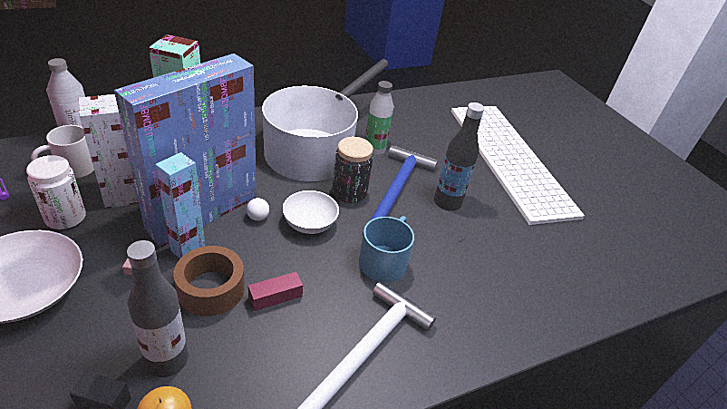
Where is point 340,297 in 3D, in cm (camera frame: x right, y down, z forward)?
(-3.9, 15.7, 87.6)

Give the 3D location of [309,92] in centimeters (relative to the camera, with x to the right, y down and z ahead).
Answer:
(-12.1, -25.3, 116.9)

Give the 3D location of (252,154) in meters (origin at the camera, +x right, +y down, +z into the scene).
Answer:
(-0.205, -0.092, 0.958)

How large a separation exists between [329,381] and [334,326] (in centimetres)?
11.2

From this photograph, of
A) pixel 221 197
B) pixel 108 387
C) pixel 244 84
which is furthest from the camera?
pixel 221 197

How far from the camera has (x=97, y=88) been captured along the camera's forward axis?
2.406 metres

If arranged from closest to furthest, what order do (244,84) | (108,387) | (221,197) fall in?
(108,387)
(244,84)
(221,197)

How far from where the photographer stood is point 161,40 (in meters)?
1.046

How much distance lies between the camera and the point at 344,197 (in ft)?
3.419

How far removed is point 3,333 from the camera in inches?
29.70

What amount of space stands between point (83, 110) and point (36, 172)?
12.7 cm

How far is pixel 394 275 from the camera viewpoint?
0.906 metres

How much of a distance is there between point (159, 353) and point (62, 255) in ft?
0.969

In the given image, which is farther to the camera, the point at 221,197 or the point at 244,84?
the point at 221,197

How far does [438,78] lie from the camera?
113.51 inches

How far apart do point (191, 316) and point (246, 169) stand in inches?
11.45

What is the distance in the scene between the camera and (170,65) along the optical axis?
1.033 metres

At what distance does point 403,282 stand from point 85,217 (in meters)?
0.589

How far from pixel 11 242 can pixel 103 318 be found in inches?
8.45

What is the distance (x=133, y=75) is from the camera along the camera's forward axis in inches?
99.49

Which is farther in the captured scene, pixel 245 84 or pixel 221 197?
pixel 221 197

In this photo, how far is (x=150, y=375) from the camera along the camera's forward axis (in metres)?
0.733
